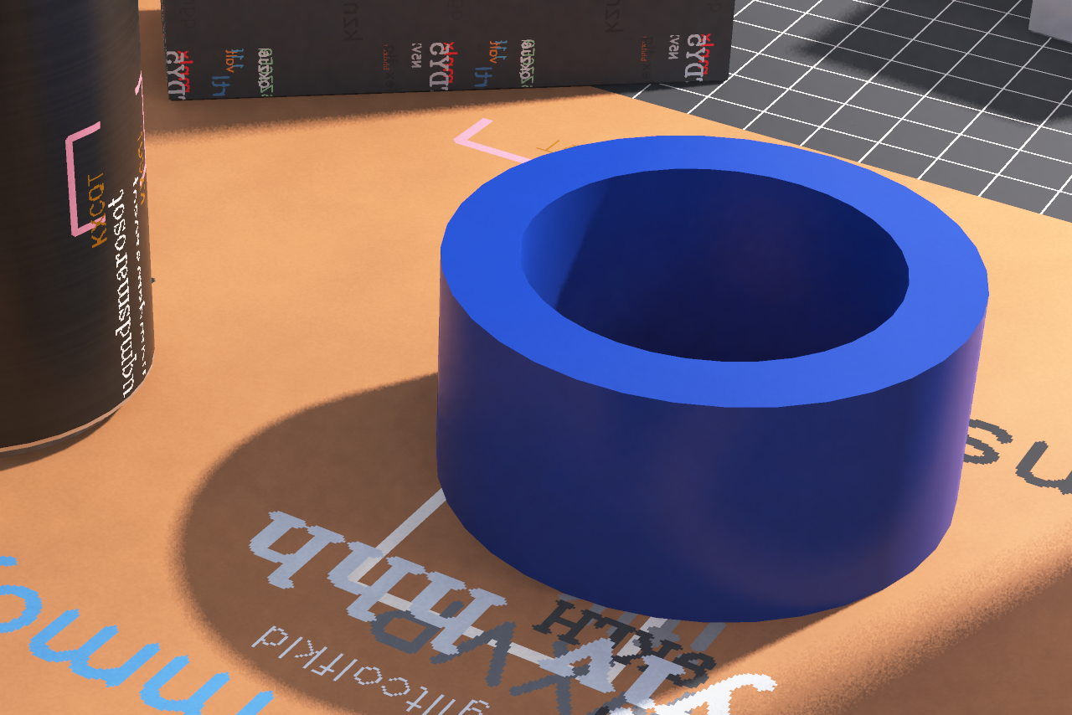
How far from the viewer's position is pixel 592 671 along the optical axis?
45.5 cm

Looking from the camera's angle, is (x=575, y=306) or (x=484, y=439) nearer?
(x=484, y=439)

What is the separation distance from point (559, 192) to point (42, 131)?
10.6 cm

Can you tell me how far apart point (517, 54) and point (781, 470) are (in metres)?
0.23

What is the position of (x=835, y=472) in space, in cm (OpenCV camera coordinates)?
(5.4, 2.1, 45.6)

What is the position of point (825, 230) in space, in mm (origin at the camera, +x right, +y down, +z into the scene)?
(60, -26, 518)

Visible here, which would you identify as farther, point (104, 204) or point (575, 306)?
point (575, 306)

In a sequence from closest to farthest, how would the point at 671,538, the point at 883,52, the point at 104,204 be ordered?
the point at 671,538
the point at 104,204
the point at 883,52

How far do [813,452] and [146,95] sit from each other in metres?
0.26

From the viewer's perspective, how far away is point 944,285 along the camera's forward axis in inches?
19.04

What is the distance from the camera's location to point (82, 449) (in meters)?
0.51

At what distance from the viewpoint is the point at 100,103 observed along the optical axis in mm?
479

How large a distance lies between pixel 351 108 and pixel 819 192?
17.2cm

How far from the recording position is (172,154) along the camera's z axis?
621 mm

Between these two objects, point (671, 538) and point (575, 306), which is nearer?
point (671, 538)

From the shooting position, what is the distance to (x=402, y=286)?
570 millimetres

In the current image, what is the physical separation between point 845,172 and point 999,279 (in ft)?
0.26

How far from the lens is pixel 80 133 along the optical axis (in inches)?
18.77

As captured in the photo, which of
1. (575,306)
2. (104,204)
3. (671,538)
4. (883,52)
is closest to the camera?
(671,538)

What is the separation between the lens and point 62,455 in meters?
0.51

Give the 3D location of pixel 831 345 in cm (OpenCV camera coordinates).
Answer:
(6.2, -0.3, 52.8)

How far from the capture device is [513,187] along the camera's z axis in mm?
511
